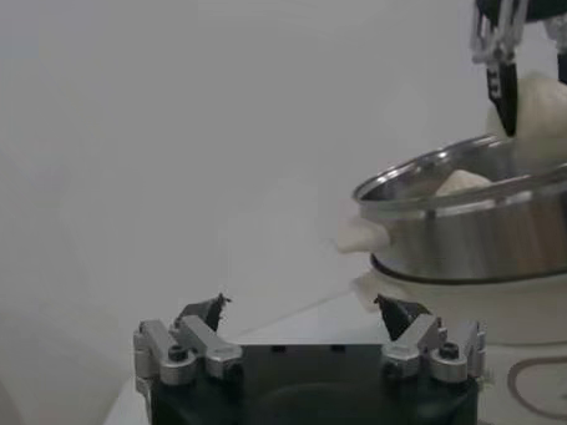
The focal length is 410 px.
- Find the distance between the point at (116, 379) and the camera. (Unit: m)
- about 0.696 m
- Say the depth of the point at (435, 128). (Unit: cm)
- about 75.4 cm
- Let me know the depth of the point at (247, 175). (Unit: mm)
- about 691 mm
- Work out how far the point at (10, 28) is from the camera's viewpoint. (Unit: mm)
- about 583 mm
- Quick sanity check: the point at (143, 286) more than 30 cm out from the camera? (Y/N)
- Y
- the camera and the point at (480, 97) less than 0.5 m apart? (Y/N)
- N
